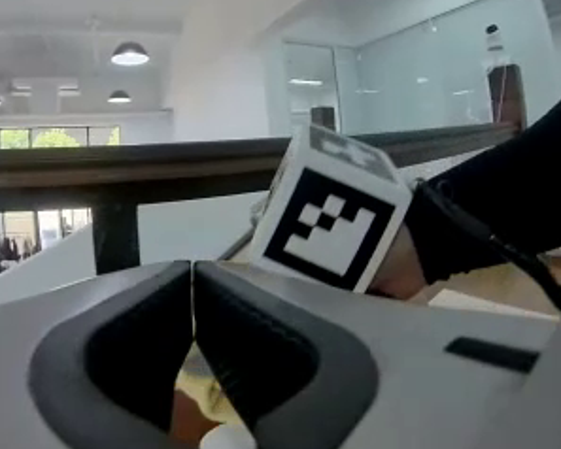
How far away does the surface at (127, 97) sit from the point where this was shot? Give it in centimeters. The depth is 484.1 cm.
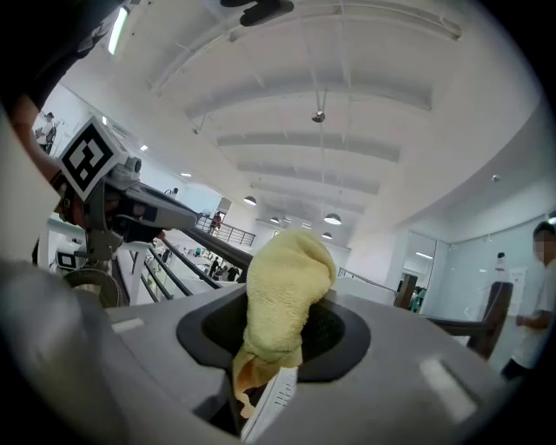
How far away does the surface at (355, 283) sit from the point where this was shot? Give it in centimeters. The depth is 159.8 cm.
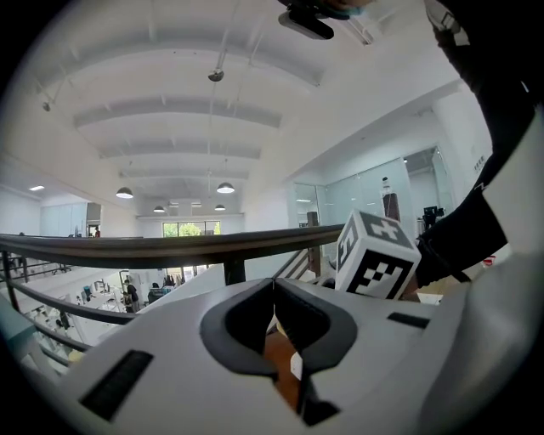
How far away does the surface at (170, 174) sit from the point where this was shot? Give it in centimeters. The depth is 378.6 cm.
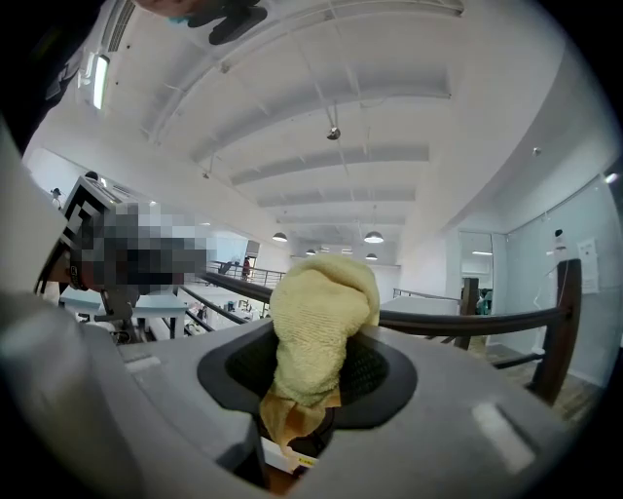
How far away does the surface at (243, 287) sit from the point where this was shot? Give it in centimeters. The depth is 77.2 cm.
